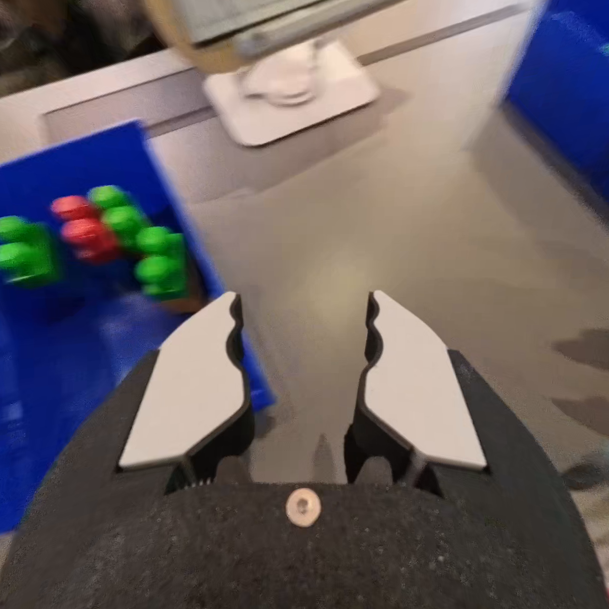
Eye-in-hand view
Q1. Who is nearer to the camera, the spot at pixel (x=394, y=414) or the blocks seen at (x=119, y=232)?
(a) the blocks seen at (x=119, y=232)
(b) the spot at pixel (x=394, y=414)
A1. b

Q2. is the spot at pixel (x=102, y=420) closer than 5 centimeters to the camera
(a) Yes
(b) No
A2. b

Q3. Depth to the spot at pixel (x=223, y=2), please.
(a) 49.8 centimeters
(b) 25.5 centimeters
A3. b

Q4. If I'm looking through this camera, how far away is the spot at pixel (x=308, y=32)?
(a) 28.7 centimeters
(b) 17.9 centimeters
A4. a

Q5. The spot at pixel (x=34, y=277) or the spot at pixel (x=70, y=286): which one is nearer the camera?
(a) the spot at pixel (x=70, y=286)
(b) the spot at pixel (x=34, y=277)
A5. b

